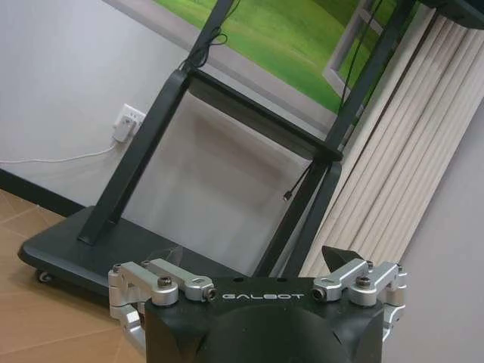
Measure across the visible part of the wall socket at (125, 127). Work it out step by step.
Actual size ≈ 12.2 cm
Endpoints: (118, 141), (135, 109)
Apparent size = √((135 − 118)² + (141 − 109)²) = 36 px
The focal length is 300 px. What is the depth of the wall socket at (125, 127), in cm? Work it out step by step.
Distance = focal length × actual size ÷ apparent size = 300 × 12.2 ÷ 36 = 101.7 cm
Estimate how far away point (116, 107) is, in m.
0.97
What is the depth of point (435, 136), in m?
1.02
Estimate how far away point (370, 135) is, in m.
1.01
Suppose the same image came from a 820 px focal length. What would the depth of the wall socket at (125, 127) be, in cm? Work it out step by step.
Distance = focal length × actual size ÷ apparent size = 820 × 12.2 ÷ 36 = 277.9 cm
